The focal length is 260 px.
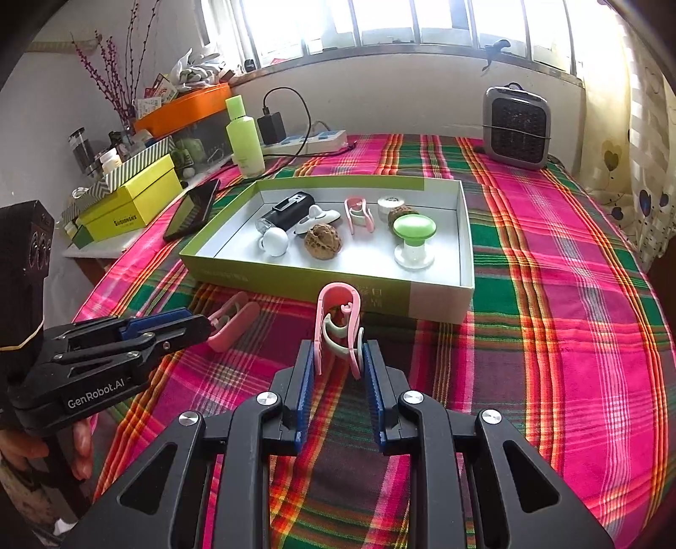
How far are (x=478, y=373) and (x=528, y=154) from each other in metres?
0.374

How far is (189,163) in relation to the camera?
1.791ft

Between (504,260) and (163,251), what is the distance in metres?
0.396

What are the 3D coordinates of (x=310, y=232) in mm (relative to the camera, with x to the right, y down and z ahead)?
(-21, -42, 209)

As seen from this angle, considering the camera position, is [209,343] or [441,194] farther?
[441,194]

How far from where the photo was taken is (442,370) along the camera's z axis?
0.452 feet

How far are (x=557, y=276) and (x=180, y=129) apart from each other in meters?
0.729

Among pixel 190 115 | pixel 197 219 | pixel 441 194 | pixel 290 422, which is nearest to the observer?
pixel 290 422

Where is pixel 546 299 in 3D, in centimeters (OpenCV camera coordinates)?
(16.3, 1.2, 15.2)

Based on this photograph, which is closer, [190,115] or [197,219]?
[197,219]

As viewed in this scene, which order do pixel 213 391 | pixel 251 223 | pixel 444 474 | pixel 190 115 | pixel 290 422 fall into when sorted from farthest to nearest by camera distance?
1. pixel 190 115
2. pixel 251 223
3. pixel 213 391
4. pixel 290 422
5. pixel 444 474

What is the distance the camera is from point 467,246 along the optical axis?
0.539ft

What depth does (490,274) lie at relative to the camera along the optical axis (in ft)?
0.590

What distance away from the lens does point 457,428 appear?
0.212 feet

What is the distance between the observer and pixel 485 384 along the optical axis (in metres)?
0.125

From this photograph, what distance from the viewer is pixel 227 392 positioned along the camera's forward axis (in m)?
0.150

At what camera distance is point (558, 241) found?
0.192 m

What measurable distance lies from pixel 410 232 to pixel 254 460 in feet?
0.553

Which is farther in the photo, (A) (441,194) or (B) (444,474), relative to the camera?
(A) (441,194)

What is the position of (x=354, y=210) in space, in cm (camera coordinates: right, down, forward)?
(1.8, -7.2, 24.6)

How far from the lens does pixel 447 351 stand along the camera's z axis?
0.146 m

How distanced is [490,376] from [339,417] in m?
0.091

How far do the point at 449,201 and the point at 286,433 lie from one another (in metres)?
0.251
